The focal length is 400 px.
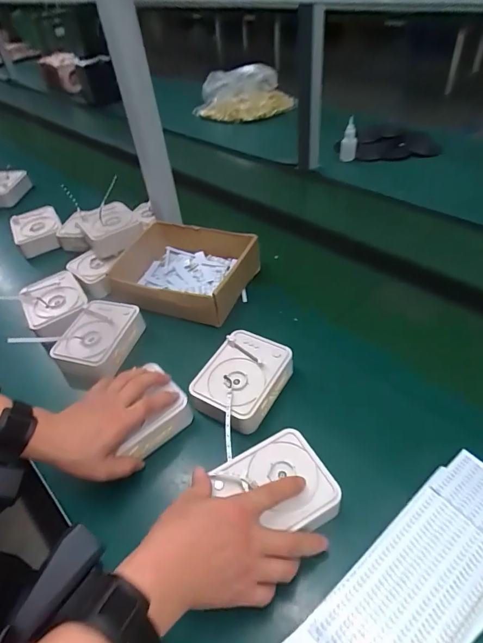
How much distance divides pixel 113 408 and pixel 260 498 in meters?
0.198

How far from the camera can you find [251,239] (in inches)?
27.07

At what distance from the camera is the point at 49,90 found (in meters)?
1.832

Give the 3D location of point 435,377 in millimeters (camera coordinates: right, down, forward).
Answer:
(250, 72, 512)

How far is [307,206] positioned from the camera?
1.102 metres

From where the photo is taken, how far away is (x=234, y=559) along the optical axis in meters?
0.328

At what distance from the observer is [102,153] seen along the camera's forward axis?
46.76 inches

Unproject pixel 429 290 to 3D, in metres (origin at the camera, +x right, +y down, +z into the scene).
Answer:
(0.311, -0.051, 0.656)

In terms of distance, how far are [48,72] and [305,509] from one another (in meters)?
2.143

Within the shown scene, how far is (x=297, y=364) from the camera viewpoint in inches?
22.67

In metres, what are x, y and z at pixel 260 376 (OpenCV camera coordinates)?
(0.024, 0.071, 0.518)

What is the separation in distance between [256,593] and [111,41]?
0.726 metres

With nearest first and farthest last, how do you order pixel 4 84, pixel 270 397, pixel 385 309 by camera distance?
pixel 270 397 → pixel 385 309 → pixel 4 84

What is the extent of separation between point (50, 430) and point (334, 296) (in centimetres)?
45.8

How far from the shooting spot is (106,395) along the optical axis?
0.477 m

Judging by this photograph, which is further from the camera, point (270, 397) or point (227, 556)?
point (270, 397)

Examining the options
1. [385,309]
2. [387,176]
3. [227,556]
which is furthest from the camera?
[387,176]

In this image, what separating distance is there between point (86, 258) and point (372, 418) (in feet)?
1.858

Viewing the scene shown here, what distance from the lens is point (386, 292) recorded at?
0.655 metres

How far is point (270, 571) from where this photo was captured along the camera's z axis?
1.157ft

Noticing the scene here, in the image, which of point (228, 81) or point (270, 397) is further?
point (228, 81)

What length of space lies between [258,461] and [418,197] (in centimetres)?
90.3

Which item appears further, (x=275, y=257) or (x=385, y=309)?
(x=275, y=257)
